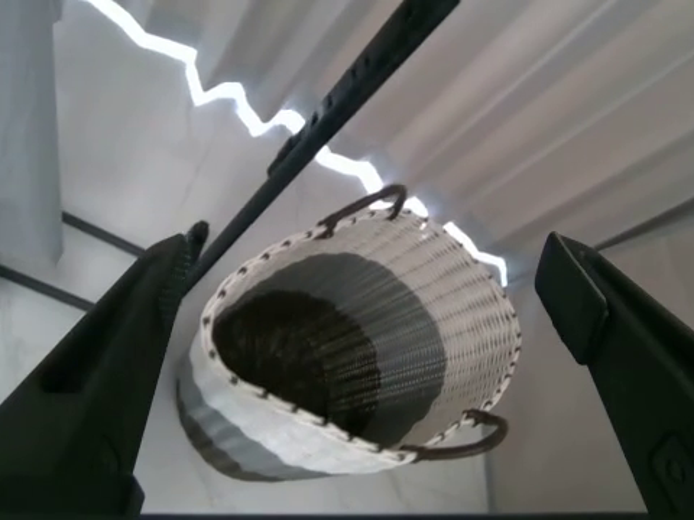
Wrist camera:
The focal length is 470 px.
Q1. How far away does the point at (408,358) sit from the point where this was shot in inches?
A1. 35.9 inches.

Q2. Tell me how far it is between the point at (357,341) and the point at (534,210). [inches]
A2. 31.8 inches.

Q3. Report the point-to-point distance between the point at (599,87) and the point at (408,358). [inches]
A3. 32.1 inches.

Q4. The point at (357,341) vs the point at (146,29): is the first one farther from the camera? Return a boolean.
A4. False

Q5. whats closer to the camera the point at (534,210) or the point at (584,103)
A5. The point at (584,103).

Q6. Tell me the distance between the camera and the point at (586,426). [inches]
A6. 42.8 inches.

